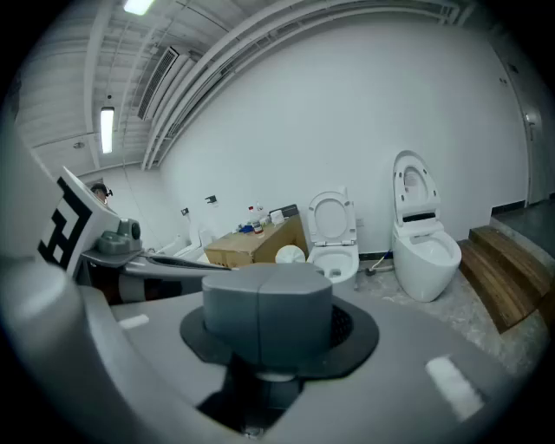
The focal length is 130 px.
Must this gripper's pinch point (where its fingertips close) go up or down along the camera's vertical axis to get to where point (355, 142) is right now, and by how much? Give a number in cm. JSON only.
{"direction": "up", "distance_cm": 70.4}

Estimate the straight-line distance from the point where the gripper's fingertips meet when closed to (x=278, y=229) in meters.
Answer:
0.856

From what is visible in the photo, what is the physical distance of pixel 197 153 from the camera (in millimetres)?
1771

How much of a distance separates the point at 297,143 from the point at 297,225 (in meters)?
0.797

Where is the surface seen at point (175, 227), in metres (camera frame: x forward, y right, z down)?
(3.067, -2.868, 0.218)

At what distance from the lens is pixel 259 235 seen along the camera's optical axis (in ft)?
3.047

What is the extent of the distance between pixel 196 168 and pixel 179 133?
0.835 m

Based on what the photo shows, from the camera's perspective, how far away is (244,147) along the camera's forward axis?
138.5cm

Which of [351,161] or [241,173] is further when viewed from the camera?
[241,173]

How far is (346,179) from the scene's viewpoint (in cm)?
105.2

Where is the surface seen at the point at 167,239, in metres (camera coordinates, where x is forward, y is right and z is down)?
(3.064, -3.193, 0.574)

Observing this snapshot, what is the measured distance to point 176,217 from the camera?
2.842 meters

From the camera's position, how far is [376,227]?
1.054 metres

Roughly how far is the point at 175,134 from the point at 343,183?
9.585 ft

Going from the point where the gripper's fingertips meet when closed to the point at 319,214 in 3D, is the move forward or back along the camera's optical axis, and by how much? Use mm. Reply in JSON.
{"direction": "forward", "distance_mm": 866}

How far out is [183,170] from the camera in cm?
209.7

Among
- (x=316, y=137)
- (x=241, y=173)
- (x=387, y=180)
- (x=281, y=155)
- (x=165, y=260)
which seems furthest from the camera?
(x=241, y=173)

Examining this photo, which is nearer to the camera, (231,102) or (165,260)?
(165,260)

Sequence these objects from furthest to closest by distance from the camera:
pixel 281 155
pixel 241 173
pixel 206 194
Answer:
pixel 206 194
pixel 241 173
pixel 281 155

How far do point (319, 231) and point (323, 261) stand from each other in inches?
9.36

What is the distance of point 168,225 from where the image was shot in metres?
3.264

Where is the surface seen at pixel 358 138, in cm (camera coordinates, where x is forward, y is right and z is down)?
(89.4, 66.5, -68.4)

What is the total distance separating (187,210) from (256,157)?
2.035m

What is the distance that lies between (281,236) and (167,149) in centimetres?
311.5

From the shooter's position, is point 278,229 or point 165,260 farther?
point 278,229

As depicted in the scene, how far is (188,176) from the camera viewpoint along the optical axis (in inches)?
81.23

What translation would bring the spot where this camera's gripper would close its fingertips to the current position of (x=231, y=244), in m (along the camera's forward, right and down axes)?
(0.767, -0.322, 0.123)
